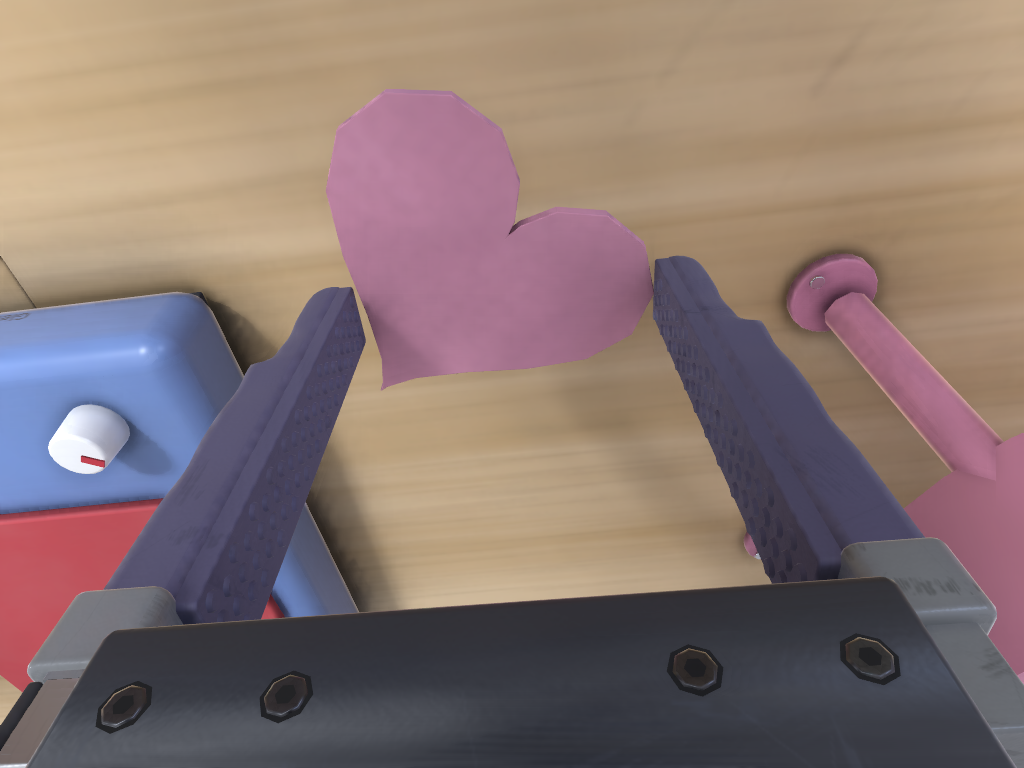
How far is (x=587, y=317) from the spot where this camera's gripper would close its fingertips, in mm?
22

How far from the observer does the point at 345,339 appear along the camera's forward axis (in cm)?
15.3

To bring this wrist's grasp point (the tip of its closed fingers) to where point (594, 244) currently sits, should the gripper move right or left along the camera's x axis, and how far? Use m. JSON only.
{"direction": "right", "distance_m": 0.022}

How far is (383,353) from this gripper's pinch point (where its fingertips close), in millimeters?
37

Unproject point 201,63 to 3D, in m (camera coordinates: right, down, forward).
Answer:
(-0.104, -0.107, 0.209)

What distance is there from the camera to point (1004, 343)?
0.945 feet

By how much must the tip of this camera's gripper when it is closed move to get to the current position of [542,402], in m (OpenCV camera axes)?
(0.017, 0.031, 0.137)

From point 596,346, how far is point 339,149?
8.2 cm

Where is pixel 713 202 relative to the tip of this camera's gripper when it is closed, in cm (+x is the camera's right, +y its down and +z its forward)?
(8.0, -4.8, 7.6)

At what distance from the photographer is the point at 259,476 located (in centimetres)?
10.1

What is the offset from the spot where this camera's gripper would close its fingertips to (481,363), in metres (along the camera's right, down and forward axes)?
(-0.007, 0.016, 0.010)

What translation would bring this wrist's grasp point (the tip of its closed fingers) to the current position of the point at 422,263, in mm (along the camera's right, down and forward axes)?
(-21, -8, -10)

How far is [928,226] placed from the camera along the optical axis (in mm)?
251

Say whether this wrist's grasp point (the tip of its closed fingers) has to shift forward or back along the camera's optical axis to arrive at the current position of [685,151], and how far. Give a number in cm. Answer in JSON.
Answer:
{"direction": "forward", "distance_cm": 6.4}

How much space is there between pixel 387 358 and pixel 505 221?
0.052m

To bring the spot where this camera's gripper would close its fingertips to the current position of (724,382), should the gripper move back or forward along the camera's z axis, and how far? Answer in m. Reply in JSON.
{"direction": "back", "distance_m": 0.056}

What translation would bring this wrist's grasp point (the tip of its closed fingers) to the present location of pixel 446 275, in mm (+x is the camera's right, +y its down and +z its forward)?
(-15, -5, -8)

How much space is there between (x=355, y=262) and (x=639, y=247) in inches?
2.79

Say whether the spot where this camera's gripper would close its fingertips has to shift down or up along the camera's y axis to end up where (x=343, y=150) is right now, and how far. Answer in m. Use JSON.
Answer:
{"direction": "up", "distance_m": 0.030}

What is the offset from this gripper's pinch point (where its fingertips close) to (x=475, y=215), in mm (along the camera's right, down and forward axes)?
(-7, -18, -18)
